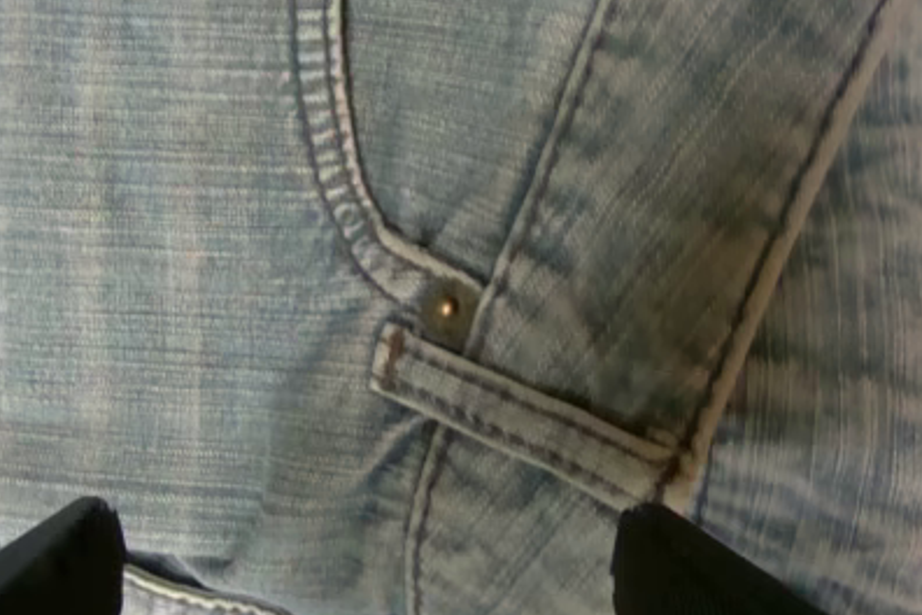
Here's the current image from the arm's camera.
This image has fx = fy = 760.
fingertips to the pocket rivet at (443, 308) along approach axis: 38 mm.
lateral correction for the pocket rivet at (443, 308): Right.
